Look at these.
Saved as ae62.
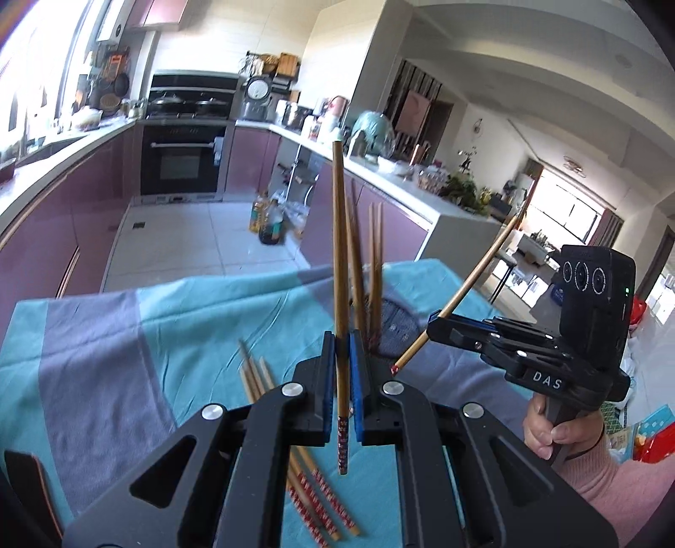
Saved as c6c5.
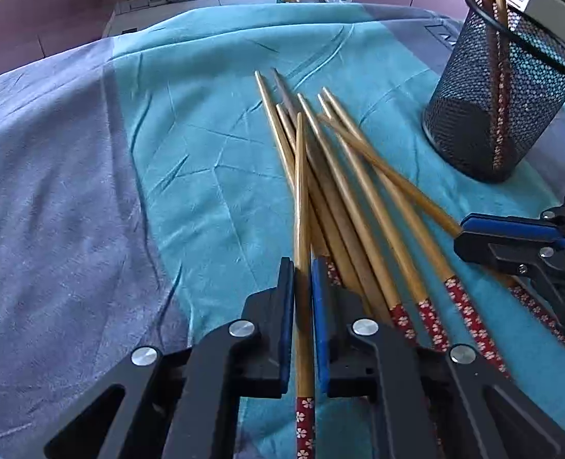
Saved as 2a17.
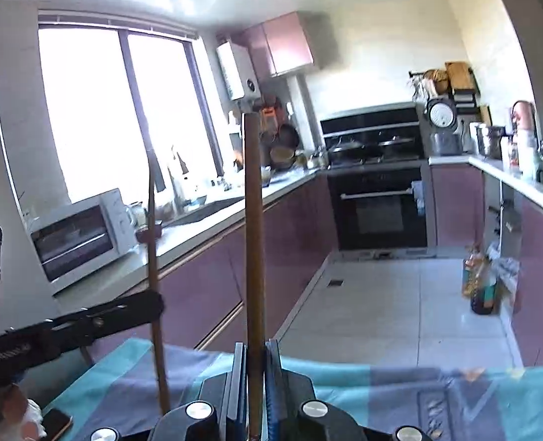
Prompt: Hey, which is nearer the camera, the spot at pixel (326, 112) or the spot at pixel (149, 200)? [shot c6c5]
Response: the spot at pixel (149, 200)

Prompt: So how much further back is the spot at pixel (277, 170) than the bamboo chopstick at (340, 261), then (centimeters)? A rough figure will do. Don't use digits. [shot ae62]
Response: one hundred eighty-nine centimetres

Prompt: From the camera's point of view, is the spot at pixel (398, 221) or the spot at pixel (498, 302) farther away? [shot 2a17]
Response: the spot at pixel (398, 221)

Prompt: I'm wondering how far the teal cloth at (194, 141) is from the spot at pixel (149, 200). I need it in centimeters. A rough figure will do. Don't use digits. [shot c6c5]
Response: four centimetres

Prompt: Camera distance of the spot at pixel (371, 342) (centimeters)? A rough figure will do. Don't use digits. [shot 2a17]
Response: one hundred forty-six centimetres

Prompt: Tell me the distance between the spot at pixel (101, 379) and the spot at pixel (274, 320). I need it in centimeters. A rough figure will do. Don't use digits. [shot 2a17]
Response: one hundred twenty-four centimetres

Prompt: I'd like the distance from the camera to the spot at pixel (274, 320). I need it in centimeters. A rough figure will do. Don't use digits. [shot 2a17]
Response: one hundred sixty-one centimetres

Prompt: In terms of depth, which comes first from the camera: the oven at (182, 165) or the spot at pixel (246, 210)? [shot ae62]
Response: the oven at (182, 165)

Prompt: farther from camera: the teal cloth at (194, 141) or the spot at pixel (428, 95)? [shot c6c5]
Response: the spot at pixel (428, 95)

